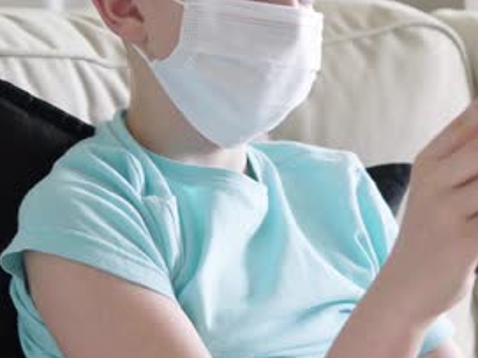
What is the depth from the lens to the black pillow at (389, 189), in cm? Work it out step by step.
Opposite edges: (393, 162), (393, 213)
Real size across the view ≈ 5.3 cm
Size in pixels = 213 − 162 = 51 px
Focal length ≈ 1230 px
Depth = focal length × real size ÷ size in pixels = 1230 × 5.3 ÷ 51 = 127.8 cm
